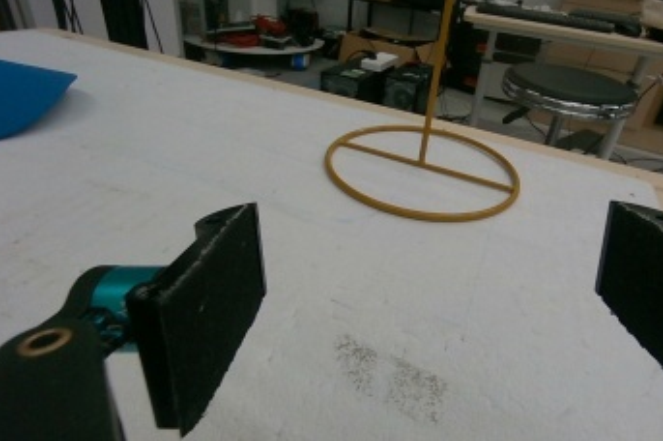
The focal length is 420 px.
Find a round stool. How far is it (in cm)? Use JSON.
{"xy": [569, 91], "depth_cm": 93.5}
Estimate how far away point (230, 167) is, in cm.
31.3
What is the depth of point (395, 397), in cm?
16.9
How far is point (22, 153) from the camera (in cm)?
29.7
